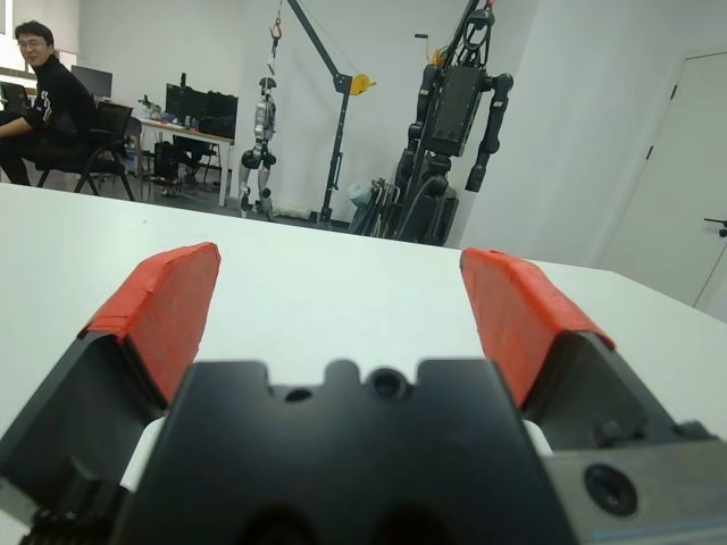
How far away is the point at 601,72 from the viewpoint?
2.655 m

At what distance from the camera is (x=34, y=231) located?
1.191 ft

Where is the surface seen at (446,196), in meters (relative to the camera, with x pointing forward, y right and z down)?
(2.120, 0.652, -0.550)

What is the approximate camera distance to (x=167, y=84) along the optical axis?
10.561 ft

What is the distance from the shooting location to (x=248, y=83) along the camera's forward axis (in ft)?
9.345

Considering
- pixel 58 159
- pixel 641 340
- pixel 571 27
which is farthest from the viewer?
pixel 571 27

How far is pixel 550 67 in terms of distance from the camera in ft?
8.626

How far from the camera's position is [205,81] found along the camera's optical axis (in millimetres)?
3322

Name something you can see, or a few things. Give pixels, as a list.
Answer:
- seated person [44,102]

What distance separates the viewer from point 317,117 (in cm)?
305.9

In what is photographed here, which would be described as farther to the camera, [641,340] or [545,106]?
[545,106]

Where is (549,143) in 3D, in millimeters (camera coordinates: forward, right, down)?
(2833, 1725, -1182)

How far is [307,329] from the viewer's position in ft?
1.012

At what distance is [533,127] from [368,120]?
1.392m

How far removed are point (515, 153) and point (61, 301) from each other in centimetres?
326.3

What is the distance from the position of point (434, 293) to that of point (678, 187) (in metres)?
3.316

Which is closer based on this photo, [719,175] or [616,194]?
[719,175]

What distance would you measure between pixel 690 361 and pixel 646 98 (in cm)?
347.7
